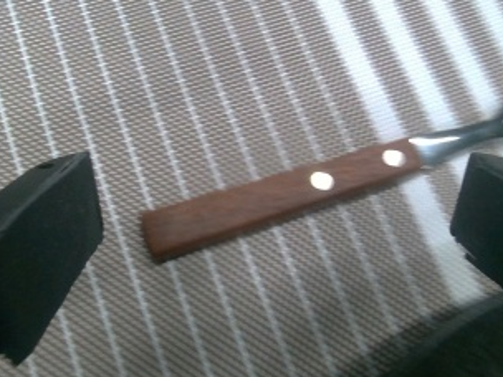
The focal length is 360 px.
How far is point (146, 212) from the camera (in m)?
0.115
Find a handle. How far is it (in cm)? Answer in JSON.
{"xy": [187, 225], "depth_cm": 11.5}
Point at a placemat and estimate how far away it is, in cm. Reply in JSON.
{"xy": [209, 95], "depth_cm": 13.2}
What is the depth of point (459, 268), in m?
0.128
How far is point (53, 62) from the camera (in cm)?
12.8
